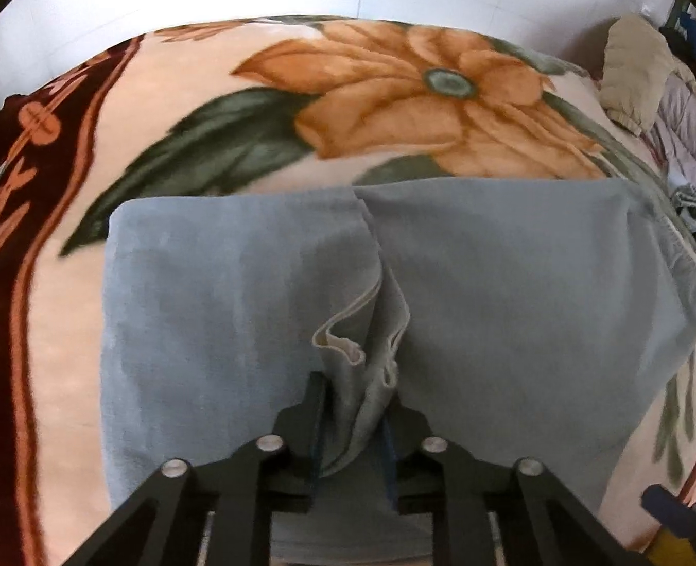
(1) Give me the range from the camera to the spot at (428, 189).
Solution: roughly 18.3 cm
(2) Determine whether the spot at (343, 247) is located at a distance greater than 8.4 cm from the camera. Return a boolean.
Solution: true
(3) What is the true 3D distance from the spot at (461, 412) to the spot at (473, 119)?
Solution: roughly 31.2 cm
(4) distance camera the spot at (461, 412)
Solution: roughly 12.1 cm
